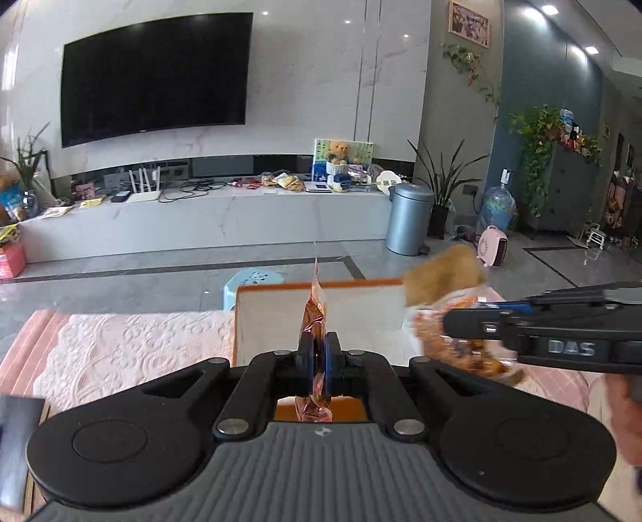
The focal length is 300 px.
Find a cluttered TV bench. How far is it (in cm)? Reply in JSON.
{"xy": [225, 209], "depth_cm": 154.5}
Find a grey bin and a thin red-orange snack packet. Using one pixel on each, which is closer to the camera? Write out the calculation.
Grey bin: pixel (409, 219), depth: about 163.5 cm
Thin red-orange snack packet: pixel (315, 317), depth: about 13.0 cm
Compare the depths: 13.0 < 163.5
Closer to the camera: thin red-orange snack packet
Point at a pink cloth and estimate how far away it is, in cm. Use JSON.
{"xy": [120, 345], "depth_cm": 42.1}
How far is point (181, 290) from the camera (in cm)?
126.5
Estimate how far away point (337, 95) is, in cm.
160.7
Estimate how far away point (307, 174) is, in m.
1.869
